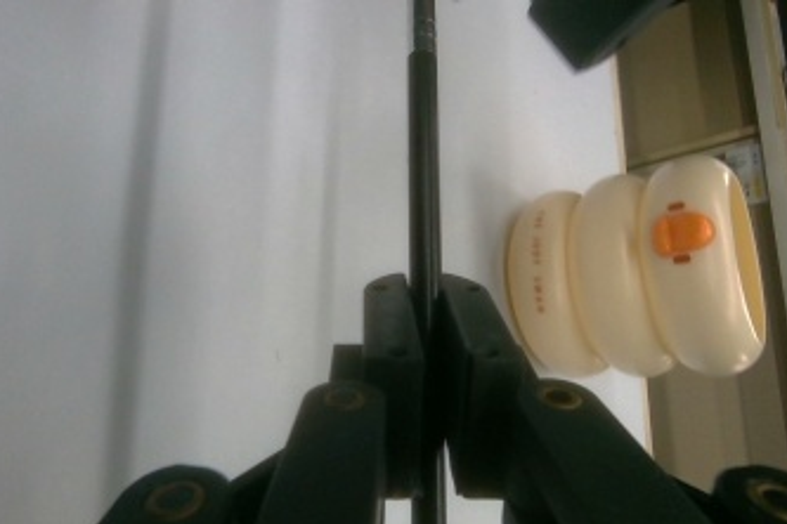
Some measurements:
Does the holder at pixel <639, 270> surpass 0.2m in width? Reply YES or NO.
NO
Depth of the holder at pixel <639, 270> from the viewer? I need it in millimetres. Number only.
215
